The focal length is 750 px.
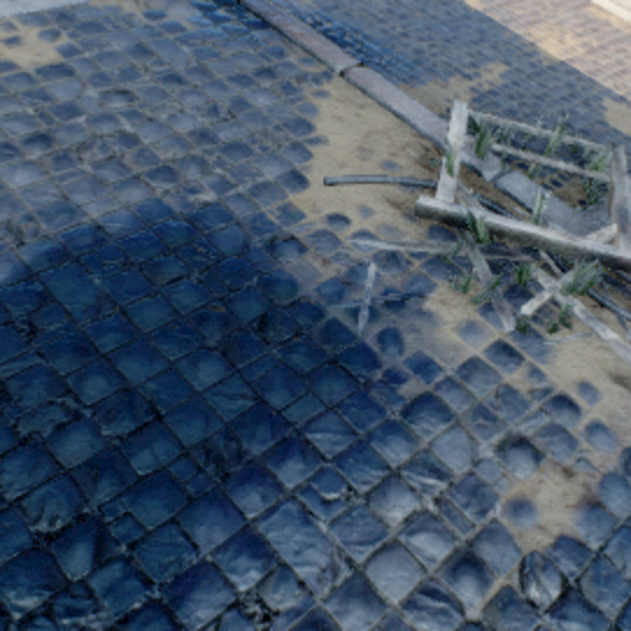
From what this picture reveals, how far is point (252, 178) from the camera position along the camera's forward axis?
5.40 meters

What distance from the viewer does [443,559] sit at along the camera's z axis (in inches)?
143

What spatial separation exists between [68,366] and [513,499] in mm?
2454

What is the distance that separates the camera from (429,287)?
4.88 m

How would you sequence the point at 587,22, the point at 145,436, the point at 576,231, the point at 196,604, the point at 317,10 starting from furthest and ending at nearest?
1. the point at 587,22
2. the point at 317,10
3. the point at 576,231
4. the point at 145,436
5. the point at 196,604

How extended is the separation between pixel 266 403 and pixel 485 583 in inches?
57.0

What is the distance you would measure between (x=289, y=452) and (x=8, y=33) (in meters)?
4.44

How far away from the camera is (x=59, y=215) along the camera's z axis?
16.0 ft

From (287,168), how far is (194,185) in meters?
0.71

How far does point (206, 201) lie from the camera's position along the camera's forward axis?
516cm

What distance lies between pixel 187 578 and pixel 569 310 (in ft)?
9.55

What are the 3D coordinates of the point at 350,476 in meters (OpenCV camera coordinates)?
(0.20, 0.82, 3.87)

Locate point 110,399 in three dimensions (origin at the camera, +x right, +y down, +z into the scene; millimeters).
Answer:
(-1035, 424, 4018)

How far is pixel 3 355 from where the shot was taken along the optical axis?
4.12m

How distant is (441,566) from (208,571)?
109cm

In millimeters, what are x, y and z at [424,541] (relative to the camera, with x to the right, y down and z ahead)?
(556, 1102, 3676)

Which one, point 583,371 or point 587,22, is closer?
point 583,371

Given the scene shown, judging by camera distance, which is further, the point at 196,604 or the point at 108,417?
the point at 108,417

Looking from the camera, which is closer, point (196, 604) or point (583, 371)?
point (196, 604)

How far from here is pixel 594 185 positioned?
5790 mm

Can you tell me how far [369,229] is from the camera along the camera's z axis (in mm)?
5191

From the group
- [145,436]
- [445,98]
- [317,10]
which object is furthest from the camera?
[317,10]

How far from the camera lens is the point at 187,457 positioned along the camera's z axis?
3.84 meters
